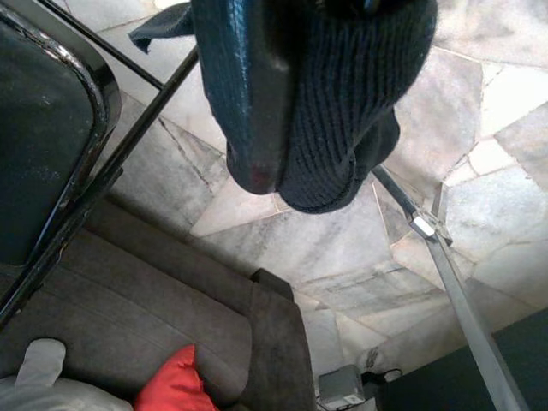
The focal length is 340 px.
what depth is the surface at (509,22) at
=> approx. 60.5 centimeters
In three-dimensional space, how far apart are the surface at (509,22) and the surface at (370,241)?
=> approx. 53.9 centimeters
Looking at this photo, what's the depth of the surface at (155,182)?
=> approx. 81.9 centimeters
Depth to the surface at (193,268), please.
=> approx. 77.4 centimeters
